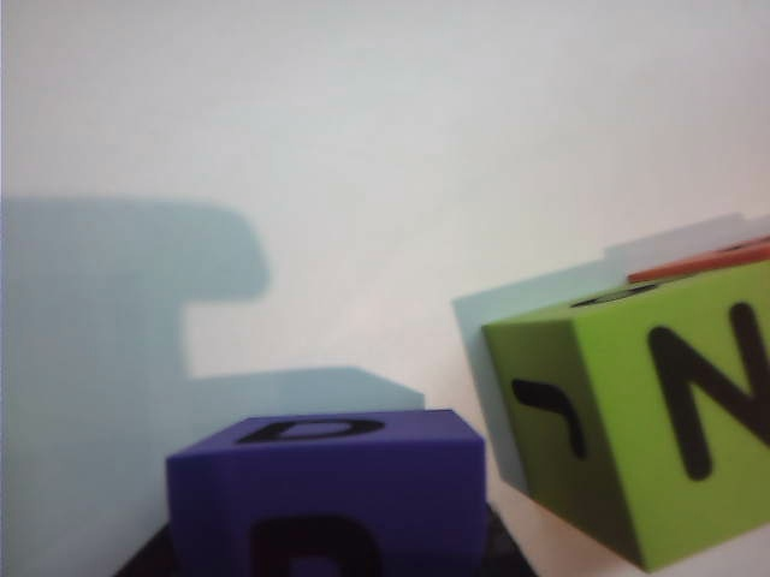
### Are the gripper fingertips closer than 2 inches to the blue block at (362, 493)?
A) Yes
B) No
A

